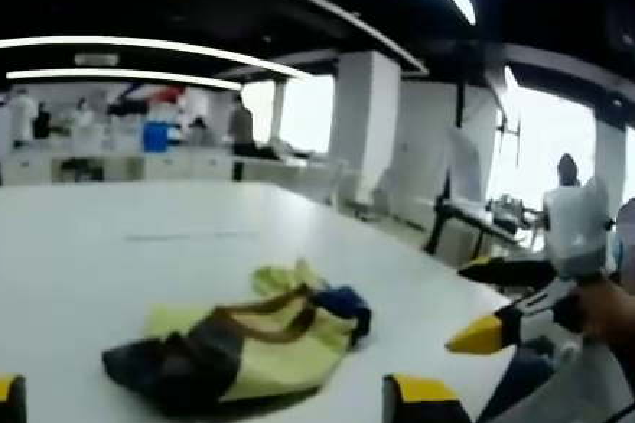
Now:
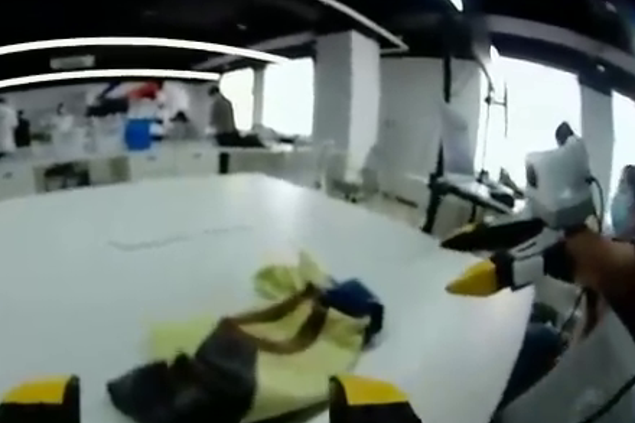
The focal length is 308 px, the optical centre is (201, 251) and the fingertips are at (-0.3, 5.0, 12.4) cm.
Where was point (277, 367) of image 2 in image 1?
[263, 353]
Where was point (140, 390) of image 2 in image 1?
[133, 361]
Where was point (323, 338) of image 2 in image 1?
[311, 334]
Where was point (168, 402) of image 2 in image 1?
[156, 372]
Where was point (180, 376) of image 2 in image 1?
[171, 350]
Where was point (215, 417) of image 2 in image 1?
[199, 392]
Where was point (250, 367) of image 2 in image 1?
[237, 350]
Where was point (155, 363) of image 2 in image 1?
[149, 339]
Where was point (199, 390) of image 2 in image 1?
[187, 363]
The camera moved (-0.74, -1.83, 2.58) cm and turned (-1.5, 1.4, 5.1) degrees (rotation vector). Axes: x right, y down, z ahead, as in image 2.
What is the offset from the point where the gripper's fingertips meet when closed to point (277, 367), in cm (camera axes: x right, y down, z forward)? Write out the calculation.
Match in image 1: (263, 353)
Lens distortion: too large to triangulate
Depth ≈ 25.3 cm
Right of the camera ≈ 6.8 cm
Down from the camera ≈ 10.3 cm
Offset = (right, down, depth) − fingertips = (6.8, 10.3, 25.3) − (-0.3, 5.0, 12.4) = (7.1, 5.3, 12.9) cm
Between the fingers? no
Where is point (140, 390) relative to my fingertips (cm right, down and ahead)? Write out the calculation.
Match in image 1: (133, 361)
Lens distortion: too large to triangulate
Depth ≈ 22.0 cm
Right of the camera ≈ -4.8 cm
Down from the camera ≈ 10.9 cm
Offset = (right, down, depth) − fingertips = (-4.8, 10.9, 22.0) − (-0.3, 5.0, 12.4) = (-4.5, 5.9, 9.6) cm
Between the fingers? no
